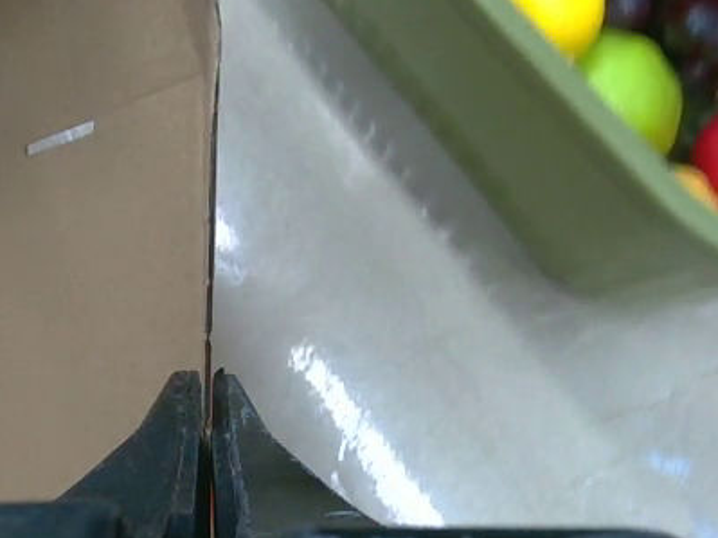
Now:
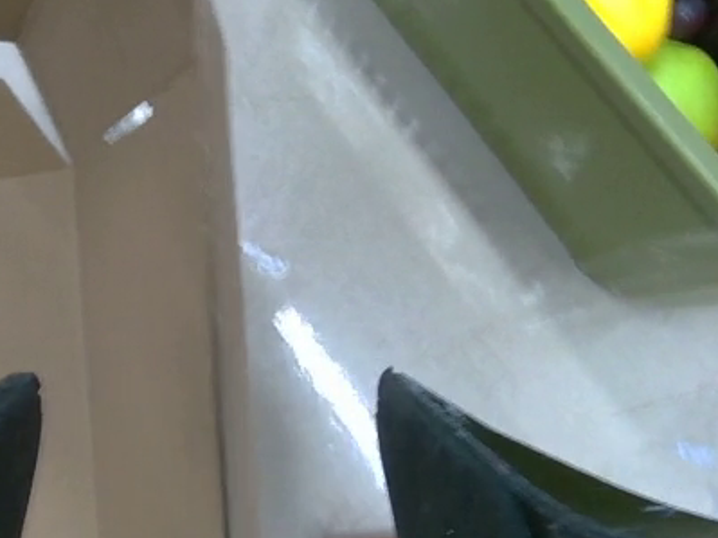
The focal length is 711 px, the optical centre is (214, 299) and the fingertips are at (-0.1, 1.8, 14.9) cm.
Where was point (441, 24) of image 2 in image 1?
[383, 20]
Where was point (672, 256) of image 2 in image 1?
[628, 257]
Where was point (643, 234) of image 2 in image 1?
[594, 234]
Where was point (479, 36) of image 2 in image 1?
[416, 32]
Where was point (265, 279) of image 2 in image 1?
[221, 287]
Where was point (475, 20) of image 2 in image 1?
[410, 16]
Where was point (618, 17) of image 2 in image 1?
[548, 10]
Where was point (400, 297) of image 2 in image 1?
[358, 303]
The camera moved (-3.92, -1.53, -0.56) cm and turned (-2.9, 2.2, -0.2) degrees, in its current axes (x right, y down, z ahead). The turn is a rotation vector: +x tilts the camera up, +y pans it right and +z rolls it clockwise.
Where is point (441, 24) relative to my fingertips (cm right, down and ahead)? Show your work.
Match in image 1: (383, 20)
Lens distortion: small
Corrected for the turn = (383, 20) rotated by (2.9, -2.2, 0.2) degrees = (359, -19)
Parallax in x = 359 - 441 = -82 px
Pixels from centre = 359 - 214 = 145 px
Depth = (focal length · move right - pixels from centre · move ahead) / parallax = (711 · (-3.92) - 145 · (-0.56)) / (-82) = (-2787.12 - (-81.2)) / (-82) = -2705.92 / (-82) = 33.0 cm
Right of the camera ≈ 10.7 cm
Down from the camera ≈ -12.9 cm
From the fingertips = (right, down, depth) - fingertips = (10.7, -12.9, 33.0) - (-0.1, 1.8, 14.9) = (10.8, -14.7, 18.1) cm
Would the fingertips close on that exact spot? no
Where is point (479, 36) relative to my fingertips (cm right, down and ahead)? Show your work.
Match in image 1: (416, 32)
Lens distortion: small
Corrected for the turn = (416, 32) rotated by (2.9, -2.2, 0.2) degrees = (392, -6)
Parallax in x = 392 - 479 = -87 px
Pixels from centre = 392 - 214 = 178 px
Depth = (focal length · move right - pixels from centre · move ahead) / parallax = (711 · (-3.92) - 178 · (-0.56)) / (-87) = (-2787.12 - (-99.68)) / (-87) = -2687.44 / (-87) = 30.9 cm
Right of the camera ≈ 11.7 cm
Down from the camera ≈ -11.5 cm
From the fingertips = (right, down, depth) - fingertips = (11.7, -11.5, 30.9) - (-0.1, 1.8, 14.9) = (11.8, -13.3, 16.0) cm
Would the fingertips close on that exact spot? no
